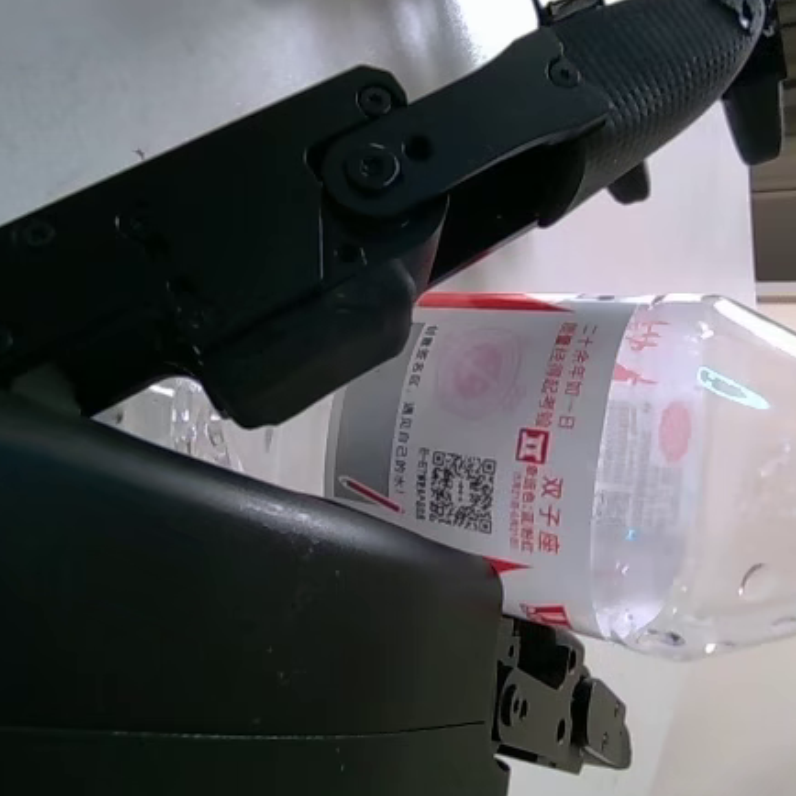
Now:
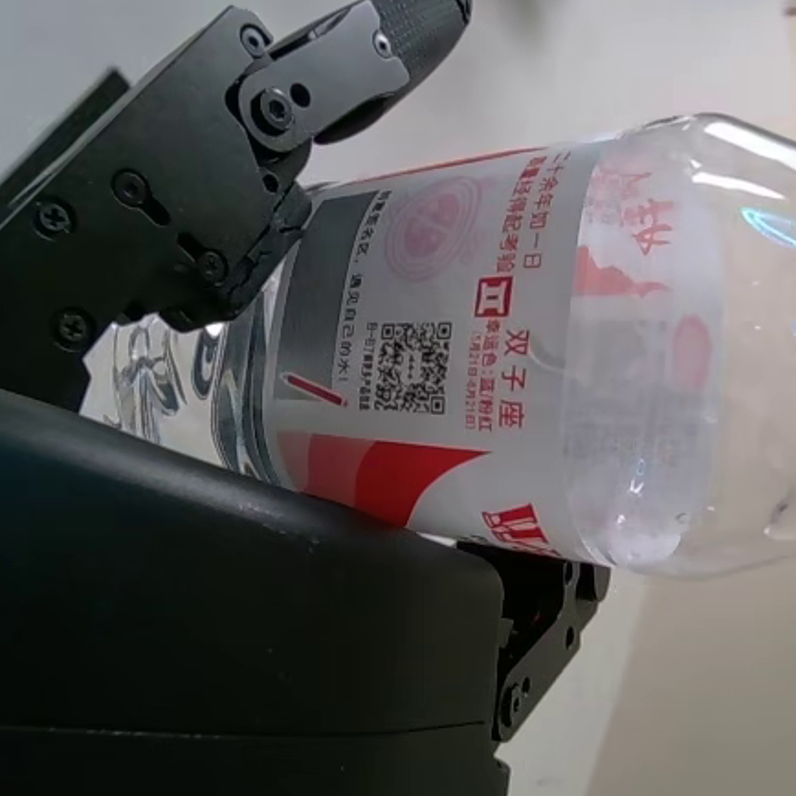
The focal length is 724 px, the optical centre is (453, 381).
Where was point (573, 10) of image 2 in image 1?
[534, 266]
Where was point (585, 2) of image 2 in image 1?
[551, 260]
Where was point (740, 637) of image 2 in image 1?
out of view
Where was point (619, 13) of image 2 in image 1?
[591, 277]
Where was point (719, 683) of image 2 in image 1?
out of view
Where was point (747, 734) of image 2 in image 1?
out of view
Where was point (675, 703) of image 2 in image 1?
out of view
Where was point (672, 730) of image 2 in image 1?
out of view
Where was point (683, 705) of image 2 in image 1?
out of view
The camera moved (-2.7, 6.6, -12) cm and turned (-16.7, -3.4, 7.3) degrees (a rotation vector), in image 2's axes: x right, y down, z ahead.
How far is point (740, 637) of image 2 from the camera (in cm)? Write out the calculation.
Same point in image 1: out of view, so can't triangulate
Depth by eye ≈ 70.2 cm
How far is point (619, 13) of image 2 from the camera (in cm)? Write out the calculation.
Same point in image 1: (591, 277)
Lens distortion: small
With the camera's turn undone = (591, 277) rotated by (16.7, 3.4, -7.3) degrees = (621, 20)
Disparity in y = 20 - 13 = 7 px, too small to triangulate
Depth by eye ≈ 46.0 cm
